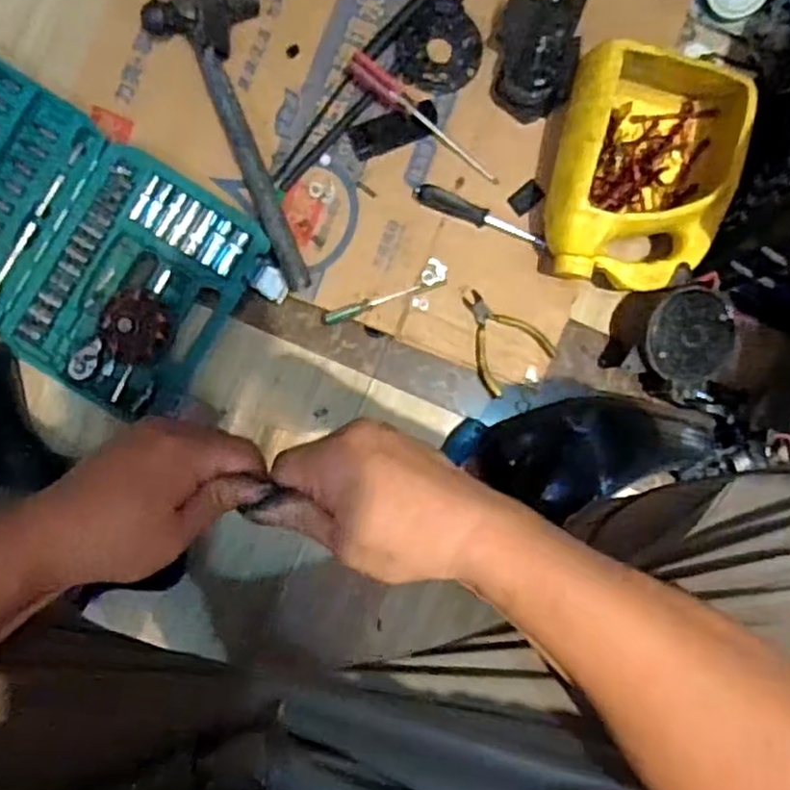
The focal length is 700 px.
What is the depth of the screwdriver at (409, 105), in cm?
75.1
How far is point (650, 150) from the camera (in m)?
0.670
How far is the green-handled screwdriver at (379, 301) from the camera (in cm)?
76.0
